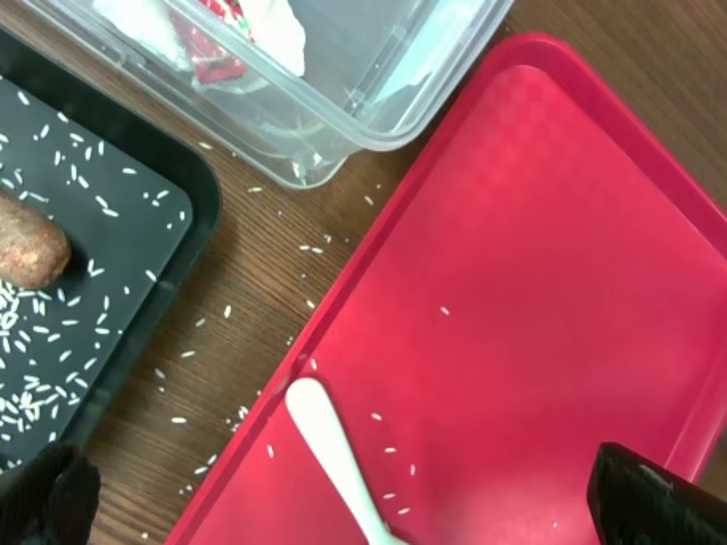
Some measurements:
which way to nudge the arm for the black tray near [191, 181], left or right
Should be left.
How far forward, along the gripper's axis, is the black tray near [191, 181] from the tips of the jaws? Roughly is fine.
About 18 cm, forward only.
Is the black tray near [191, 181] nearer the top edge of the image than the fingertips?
Yes.
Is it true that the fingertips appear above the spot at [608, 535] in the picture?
Yes.
